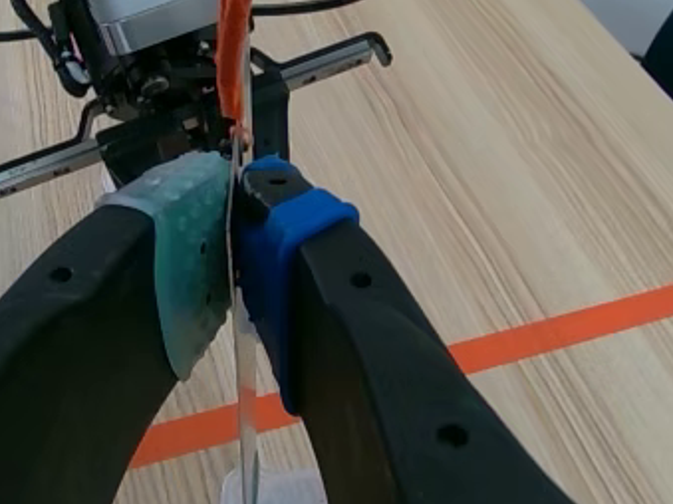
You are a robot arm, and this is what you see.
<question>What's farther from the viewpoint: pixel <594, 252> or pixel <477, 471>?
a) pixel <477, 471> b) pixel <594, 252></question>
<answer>b)</answer>
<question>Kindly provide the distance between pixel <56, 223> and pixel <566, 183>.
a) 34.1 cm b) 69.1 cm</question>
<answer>a)</answer>
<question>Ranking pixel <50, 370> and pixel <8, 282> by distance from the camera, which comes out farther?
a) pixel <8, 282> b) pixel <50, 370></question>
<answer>a)</answer>
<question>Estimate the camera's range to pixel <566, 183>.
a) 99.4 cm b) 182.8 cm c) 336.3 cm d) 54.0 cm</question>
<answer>d)</answer>
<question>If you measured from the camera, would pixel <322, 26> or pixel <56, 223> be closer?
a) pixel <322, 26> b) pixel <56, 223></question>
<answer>b)</answer>
